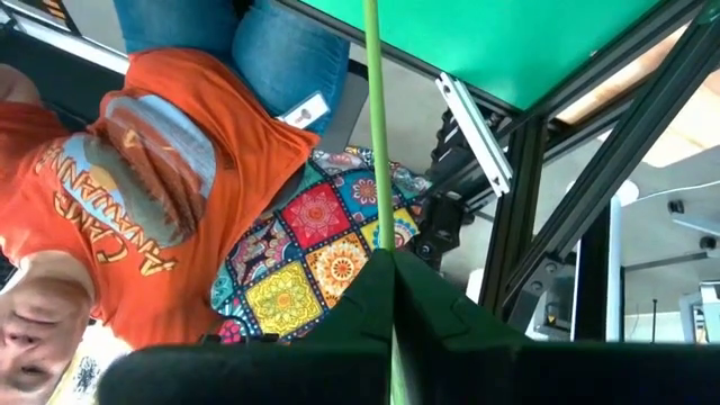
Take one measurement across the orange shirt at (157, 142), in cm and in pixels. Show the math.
Real span ≈ 50.2 cm
Edge pixels: (76, 258), (216, 60)
Apparent span = sqrt((216 - 76)^2 + (258 - 60)^2) = 242 px
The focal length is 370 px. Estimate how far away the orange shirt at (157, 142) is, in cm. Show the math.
Depth = focal length * real span / apparent span = 370 * 50.2 / 242 = 76.8 cm
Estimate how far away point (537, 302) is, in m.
0.317
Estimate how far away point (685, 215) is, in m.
2.551
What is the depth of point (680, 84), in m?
0.254
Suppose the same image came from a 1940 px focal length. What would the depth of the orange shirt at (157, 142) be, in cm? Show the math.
Depth = focal length * real span / apparent span = 1940 * 50.2 / 242 = 402.4 cm
